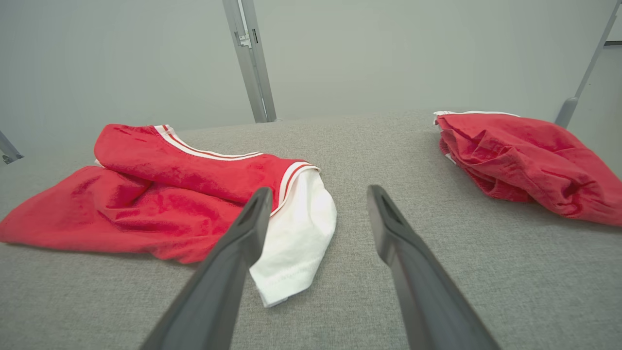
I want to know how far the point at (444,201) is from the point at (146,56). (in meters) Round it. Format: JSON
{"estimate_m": 0.85}
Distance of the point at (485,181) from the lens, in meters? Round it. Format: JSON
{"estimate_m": 0.24}
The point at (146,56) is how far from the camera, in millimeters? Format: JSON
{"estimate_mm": 686}
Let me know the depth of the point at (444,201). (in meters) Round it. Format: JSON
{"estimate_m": 0.24}
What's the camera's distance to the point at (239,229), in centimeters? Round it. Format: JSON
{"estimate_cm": 8}
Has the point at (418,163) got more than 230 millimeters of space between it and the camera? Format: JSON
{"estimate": true}
